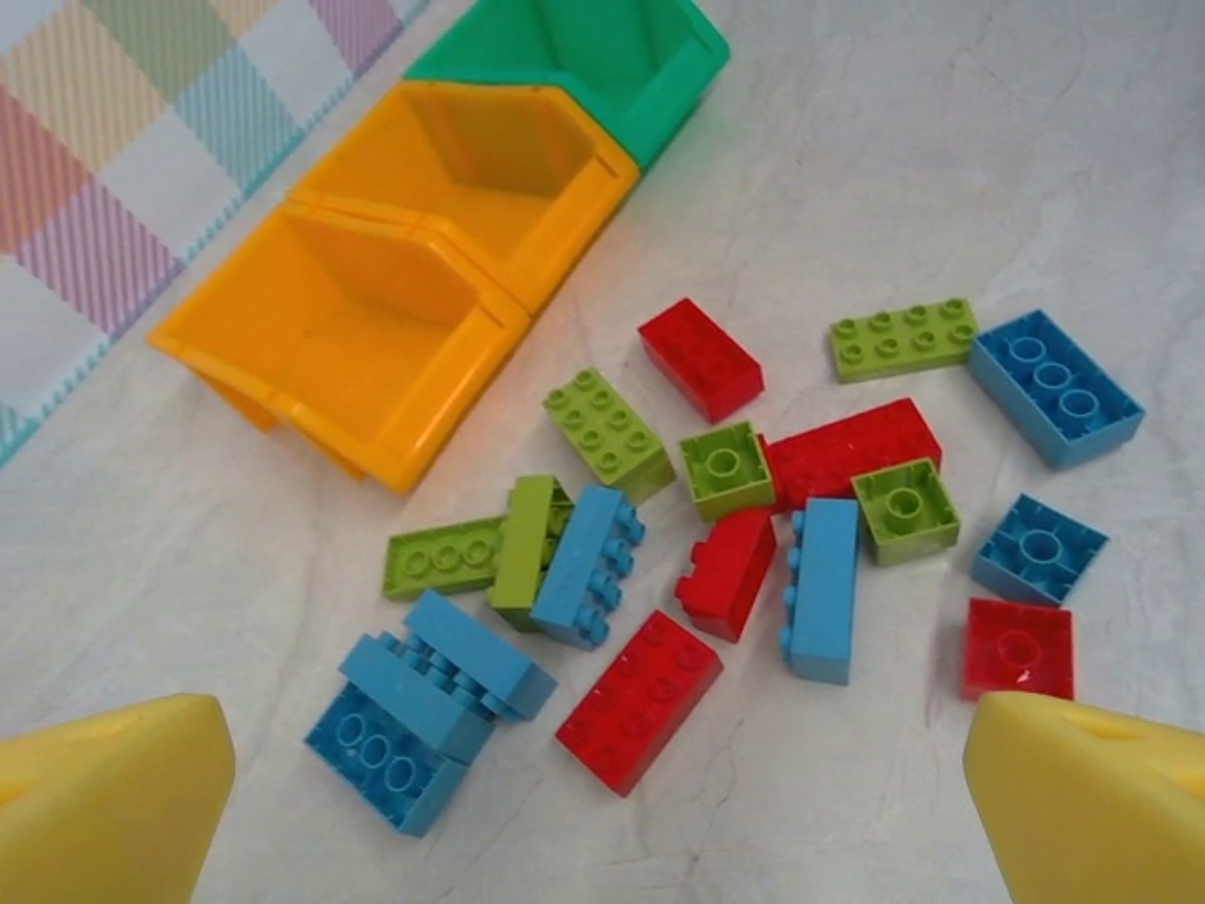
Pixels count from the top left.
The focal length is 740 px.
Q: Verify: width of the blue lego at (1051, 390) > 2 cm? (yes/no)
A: Yes.
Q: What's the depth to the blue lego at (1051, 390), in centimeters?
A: Approximately 29.5 cm.
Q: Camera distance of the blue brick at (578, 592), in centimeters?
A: Approximately 29.9 cm.
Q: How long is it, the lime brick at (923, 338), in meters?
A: Approximately 0.062 m.
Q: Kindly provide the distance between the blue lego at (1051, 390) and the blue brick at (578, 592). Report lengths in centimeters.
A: Approximately 20.7 cm.
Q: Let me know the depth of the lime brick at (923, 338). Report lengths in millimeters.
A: Approximately 339 mm.
